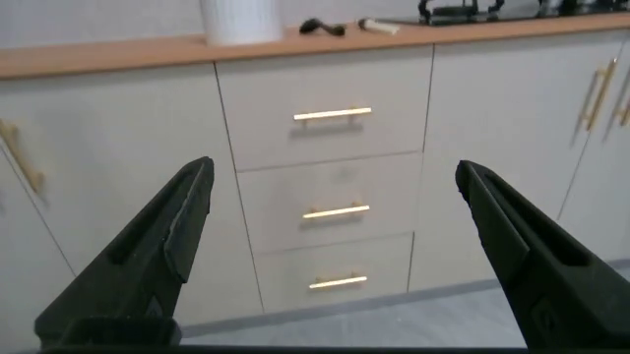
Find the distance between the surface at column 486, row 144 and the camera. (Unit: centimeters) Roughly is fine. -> 75 cm
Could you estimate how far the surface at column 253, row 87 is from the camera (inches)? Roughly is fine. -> 24 in
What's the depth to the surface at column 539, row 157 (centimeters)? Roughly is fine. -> 79 cm
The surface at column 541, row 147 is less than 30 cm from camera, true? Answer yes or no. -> No
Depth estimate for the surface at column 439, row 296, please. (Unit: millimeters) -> 959 mm
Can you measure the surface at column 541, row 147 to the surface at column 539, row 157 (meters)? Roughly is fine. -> 0.03 m
